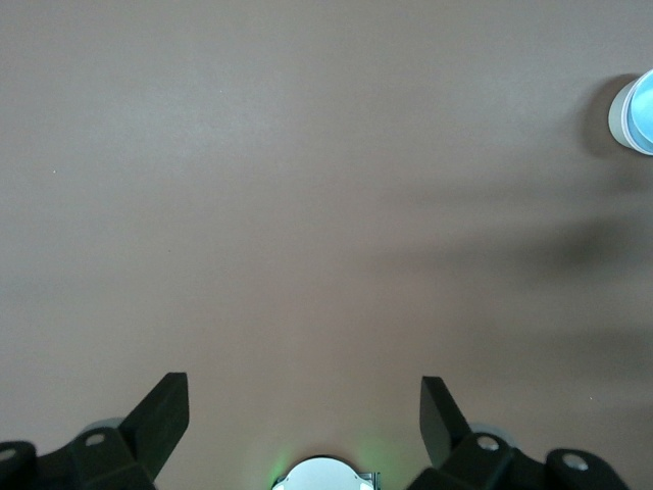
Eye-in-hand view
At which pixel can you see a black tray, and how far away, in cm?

Not found

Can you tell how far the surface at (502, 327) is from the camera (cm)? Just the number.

64.5

